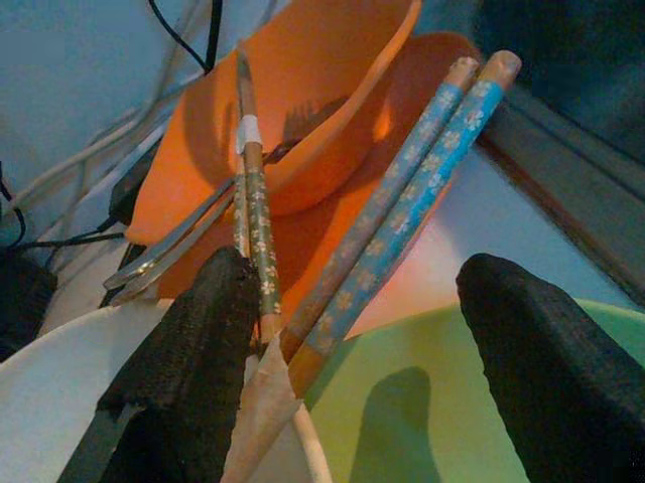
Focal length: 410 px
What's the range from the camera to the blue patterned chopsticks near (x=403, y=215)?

92 millimetres

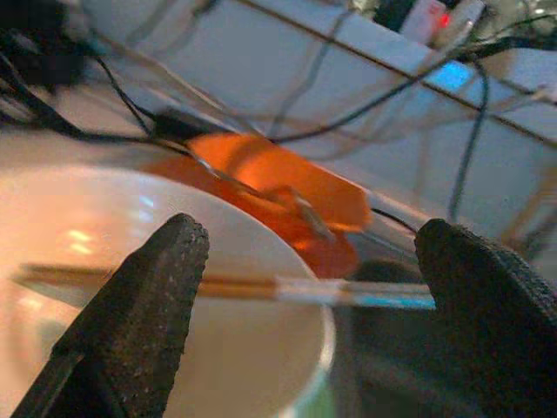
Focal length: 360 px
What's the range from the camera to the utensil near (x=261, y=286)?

173 millimetres

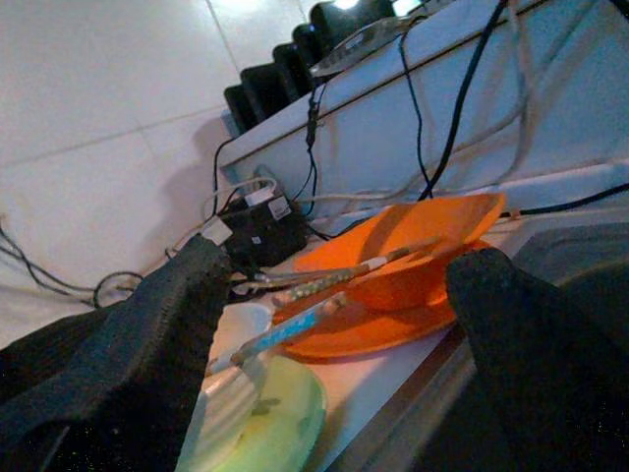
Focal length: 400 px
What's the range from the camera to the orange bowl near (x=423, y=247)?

374 millimetres

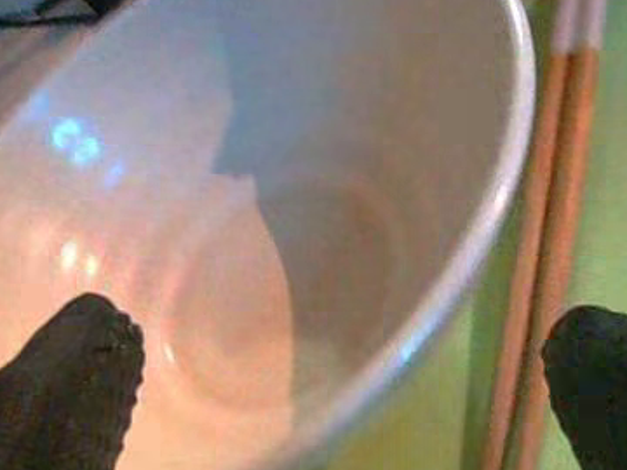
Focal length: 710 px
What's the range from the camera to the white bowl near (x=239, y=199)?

211 millimetres

